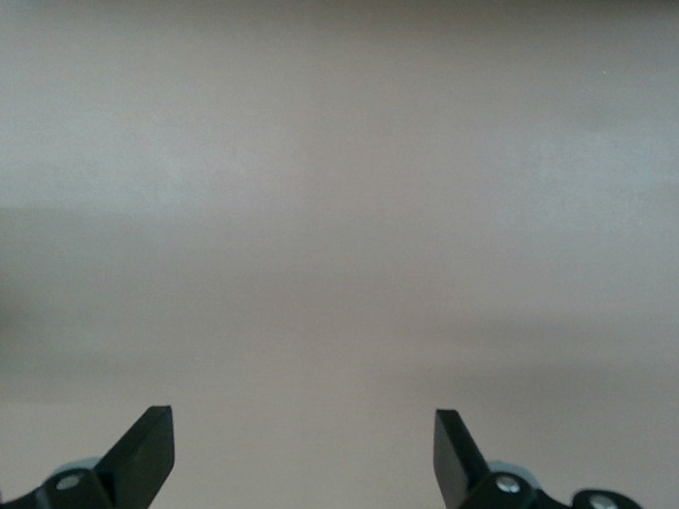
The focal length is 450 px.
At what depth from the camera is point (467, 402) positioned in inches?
22.41

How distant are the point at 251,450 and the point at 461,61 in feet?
1.842

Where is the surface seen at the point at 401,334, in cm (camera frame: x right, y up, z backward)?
(7.9, -10.2, -56.6)

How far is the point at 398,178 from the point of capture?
21.87 inches

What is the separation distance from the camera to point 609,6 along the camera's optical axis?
21.38 inches

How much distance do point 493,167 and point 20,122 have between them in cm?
59.6

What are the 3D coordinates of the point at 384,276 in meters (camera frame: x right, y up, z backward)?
(0.056, -0.028, -0.562)

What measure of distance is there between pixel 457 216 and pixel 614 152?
21.1 cm

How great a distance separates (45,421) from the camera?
571 mm

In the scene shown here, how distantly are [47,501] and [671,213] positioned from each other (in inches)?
26.57

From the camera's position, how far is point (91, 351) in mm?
567

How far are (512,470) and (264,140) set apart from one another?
0.527m

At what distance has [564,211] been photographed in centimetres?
55.7

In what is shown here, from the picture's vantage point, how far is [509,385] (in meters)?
0.568

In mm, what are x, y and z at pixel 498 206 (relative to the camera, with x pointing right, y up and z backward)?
(198, 60, -557)

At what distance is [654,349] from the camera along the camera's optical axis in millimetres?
565

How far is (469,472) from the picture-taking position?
0.114 metres

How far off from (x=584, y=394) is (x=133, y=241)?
1.999ft
